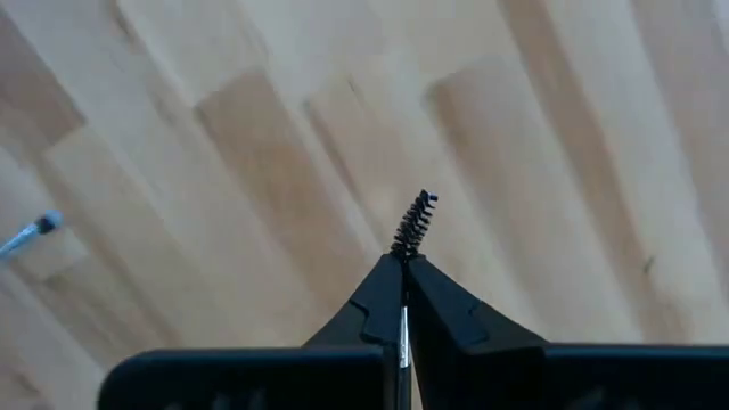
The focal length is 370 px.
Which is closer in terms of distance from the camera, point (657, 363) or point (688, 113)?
point (657, 363)

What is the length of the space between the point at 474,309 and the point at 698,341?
185 mm

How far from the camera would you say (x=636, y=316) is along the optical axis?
179mm

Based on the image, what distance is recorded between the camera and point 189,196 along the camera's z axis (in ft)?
0.570

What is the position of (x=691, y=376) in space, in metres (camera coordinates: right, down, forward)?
(0.030, 0.016, 0.035)

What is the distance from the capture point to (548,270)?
0.174 metres

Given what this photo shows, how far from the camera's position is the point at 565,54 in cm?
14.7

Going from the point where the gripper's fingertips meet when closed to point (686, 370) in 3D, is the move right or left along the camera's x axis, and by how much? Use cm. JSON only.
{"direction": "right", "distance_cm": 1.9}

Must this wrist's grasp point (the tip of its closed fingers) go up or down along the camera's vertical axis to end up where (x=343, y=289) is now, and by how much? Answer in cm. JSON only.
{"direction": "down", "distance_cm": 2.3}

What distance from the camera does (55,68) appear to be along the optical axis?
0.160 metres

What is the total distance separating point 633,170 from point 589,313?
0.237 feet

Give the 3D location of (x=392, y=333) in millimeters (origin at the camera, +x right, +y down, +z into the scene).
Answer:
(3, 22, 62)

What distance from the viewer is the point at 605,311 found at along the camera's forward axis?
179 mm

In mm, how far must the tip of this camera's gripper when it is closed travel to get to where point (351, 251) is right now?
71

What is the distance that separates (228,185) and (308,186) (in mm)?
38

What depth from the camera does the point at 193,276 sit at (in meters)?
0.186

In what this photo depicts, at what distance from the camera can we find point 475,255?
0.572 ft

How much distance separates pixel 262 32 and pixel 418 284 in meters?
0.125

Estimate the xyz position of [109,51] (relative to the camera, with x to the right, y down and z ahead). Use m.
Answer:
(-0.113, -0.066, 0.157)

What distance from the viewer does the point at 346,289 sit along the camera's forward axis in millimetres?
183

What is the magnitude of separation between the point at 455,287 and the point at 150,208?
15.8cm

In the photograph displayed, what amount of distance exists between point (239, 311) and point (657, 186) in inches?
8.13

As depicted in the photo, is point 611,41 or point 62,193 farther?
point 62,193

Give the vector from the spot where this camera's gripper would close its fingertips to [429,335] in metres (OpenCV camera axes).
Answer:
(0.001, 0.008, -0.034)

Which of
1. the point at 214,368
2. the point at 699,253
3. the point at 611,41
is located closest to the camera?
the point at 214,368

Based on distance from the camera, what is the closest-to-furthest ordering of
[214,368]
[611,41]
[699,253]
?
[214,368]
[611,41]
[699,253]

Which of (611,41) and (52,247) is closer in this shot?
(611,41)
